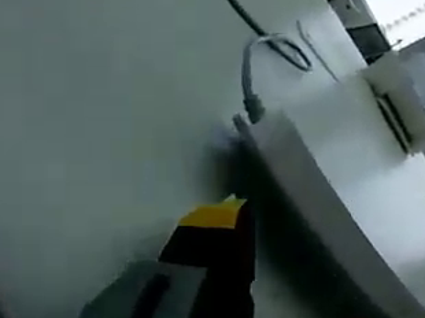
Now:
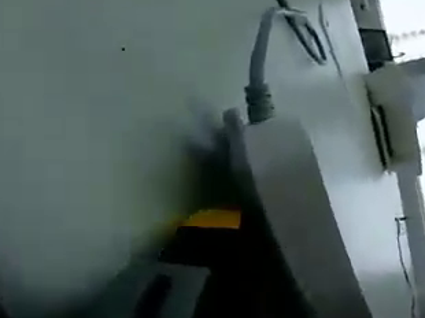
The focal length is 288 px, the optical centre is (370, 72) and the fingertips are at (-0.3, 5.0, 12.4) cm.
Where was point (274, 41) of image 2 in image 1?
[258, 64]
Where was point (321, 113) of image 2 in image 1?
[324, 123]
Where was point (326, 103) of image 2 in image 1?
[328, 111]
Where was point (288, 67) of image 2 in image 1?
[278, 87]
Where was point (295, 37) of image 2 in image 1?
[279, 56]
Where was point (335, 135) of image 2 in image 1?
[345, 139]
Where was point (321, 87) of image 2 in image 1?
[317, 95]
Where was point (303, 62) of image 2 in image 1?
[293, 75]
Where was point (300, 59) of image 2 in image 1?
[289, 73]
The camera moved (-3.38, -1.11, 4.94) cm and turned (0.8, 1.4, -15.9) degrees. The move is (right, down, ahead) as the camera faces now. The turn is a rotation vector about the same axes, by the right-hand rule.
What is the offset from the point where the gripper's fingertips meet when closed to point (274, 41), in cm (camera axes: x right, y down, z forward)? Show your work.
Match in image 1: (258, 64)
Lens distortion: too large to triangulate
Depth by eye ≈ 22.7 cm
Right of the camera ≈ -7.9 cm
Down from the camera ≈ -2.6 cm
From the fingertips = (right, down, depth) - fingertips = (-7.9, -2.6, 22.7) - (-0.3, 5.0, 12.4) = (-7.6, -7.6, 10.3) cm
Between the fingers? no
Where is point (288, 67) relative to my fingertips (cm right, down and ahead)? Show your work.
Match in image 1: (278, 87)
Lens distortion: too large to triangulate
Depth by eye ≈ 24.8 cm
Right of the camera ≈ -7.3 cm
Down from the camera ≈ -0.4 cm
From the fingertips = (right, down, depth) - fingertips = (-7.3, -0.4, 24.8) - (-0.3, 5.0, 12.4) = (-7.0, -5.4, 12.4) cm
Between the fingers? no
